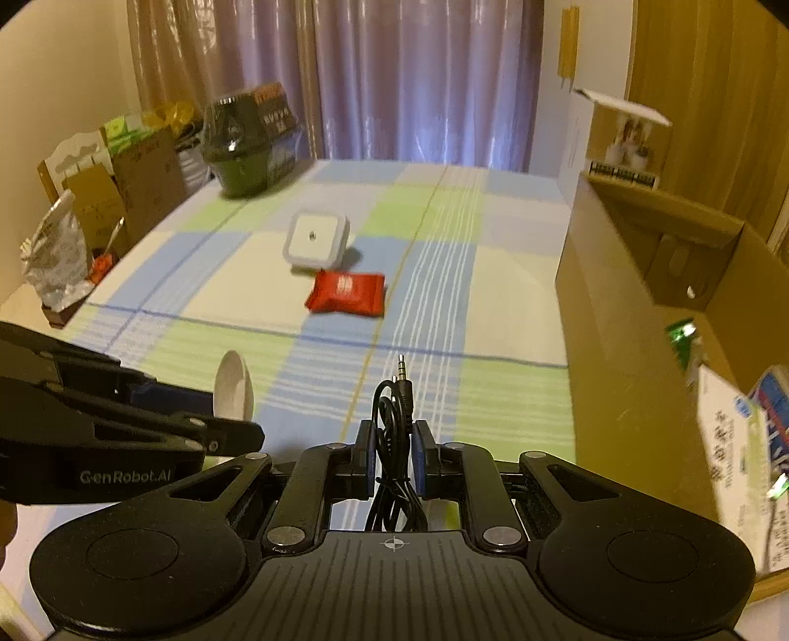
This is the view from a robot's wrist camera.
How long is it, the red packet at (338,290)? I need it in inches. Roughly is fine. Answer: Approximately 3 inches.
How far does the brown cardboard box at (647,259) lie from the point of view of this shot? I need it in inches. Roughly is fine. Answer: 12 inches or so.
